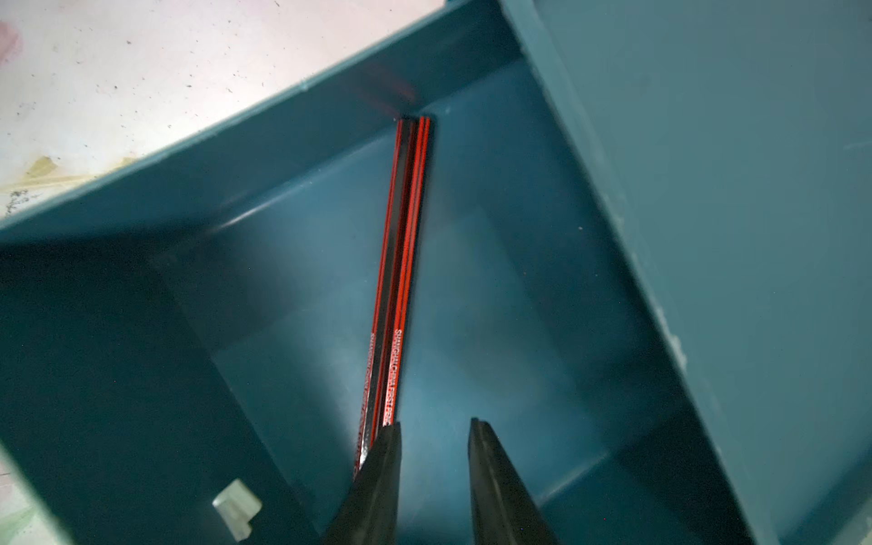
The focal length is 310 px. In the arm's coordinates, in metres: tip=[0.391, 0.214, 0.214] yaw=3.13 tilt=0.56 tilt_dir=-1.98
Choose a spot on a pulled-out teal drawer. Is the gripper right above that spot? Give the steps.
Pulled-out teal drawer: pixel (235, 180)
Going straight down, the gripper lands at: (411, 391)
Error right in the image ~ -0.064 m
Error up in the image ~ 0.077 m
Image right, in the arm's axes = (cos(yaw), sin(yaw)) = (cos(3.13), sin(3.13)) = (-1.000, 0.012)
Image up, in the arm's axes = (-sin(yaw), cos(yaw)) = (-0.012, -1.000)
Move = error right * image right + error up * image up = -0.064 * (-1.000, 0.012) + 0.077 * (-0.012, -1.000) = (0.063, -0.078) m
New position = tip + move = (0.391, 0.214) + (0.063, -0.078) = (0.454, 0.136) m
Distance to move = sqrt(0.063**2 + (-0.078)**2) = 0.100 m
Lined up (within 0.02 m)? 0.100 >= 0.02, so no
